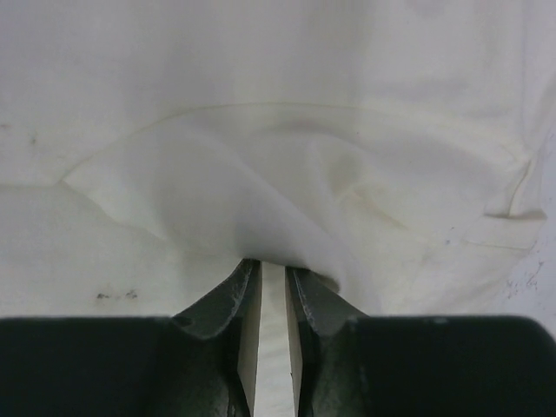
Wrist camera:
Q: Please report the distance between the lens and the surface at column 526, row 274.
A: 26.7 centimeters
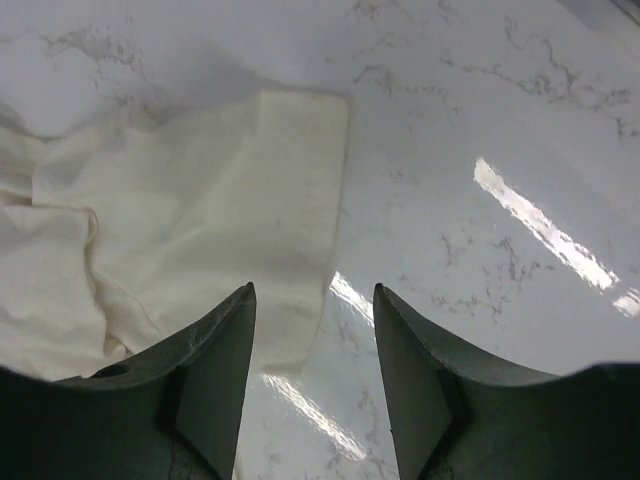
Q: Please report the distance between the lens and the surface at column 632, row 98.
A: 16.7 centimeters
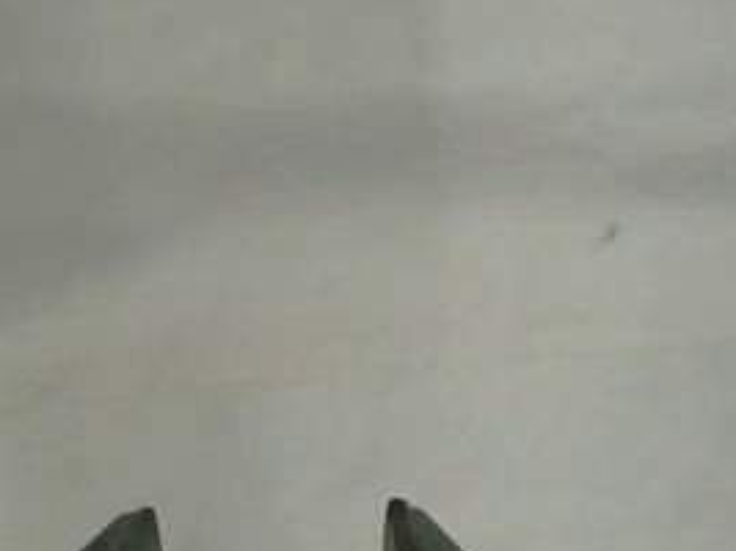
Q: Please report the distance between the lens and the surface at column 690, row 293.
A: 27.3 centimeters
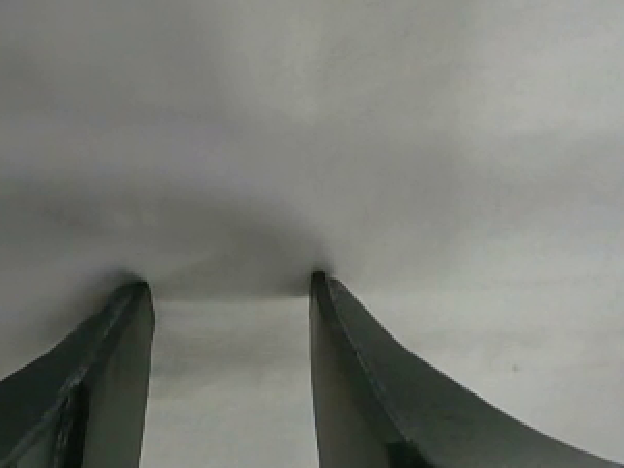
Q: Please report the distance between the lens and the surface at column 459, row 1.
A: 13.8 centimeters
